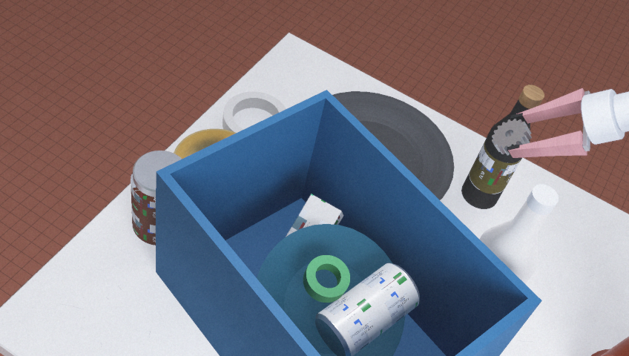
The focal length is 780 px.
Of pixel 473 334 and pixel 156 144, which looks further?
pixel 156 144

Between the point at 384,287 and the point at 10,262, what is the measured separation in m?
1.39

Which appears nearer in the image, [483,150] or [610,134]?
[610,134]

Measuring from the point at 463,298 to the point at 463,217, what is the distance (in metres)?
0.27

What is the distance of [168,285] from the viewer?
104.8 centimetres

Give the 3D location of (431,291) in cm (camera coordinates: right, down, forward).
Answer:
(15.2, 14.8, 101.5)

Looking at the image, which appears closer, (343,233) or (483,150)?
(343,233)

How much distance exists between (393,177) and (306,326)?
0.709ft

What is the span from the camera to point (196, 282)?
37.46 inches

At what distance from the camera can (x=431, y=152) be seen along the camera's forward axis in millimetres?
1273

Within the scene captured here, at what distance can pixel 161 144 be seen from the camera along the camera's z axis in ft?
7.71

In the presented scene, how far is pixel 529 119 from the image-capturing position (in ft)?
3.43

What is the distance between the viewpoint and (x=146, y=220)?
1043 mm

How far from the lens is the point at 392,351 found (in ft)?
3.28

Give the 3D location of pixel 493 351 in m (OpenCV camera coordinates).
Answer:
(0.208, 0.202, 0.908)

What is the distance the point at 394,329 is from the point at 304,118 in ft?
0.98

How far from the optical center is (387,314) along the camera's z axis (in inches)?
37.21
